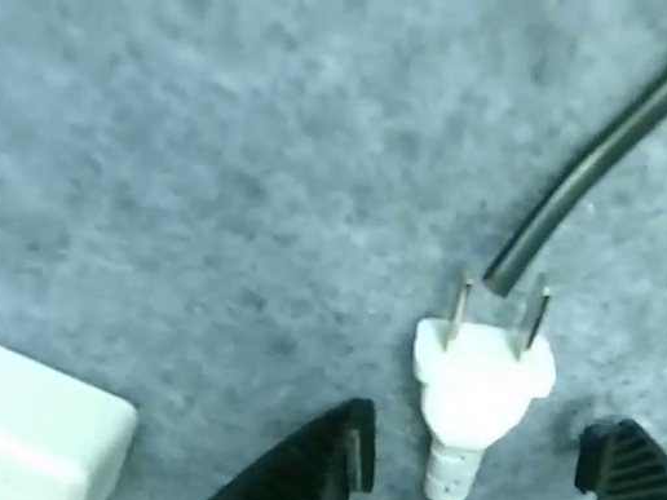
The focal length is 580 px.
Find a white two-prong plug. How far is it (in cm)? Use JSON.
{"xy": [480, 374], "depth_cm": 9.8}
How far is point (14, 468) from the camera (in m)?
0.096
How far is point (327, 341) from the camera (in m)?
0.105
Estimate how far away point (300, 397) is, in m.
0.112
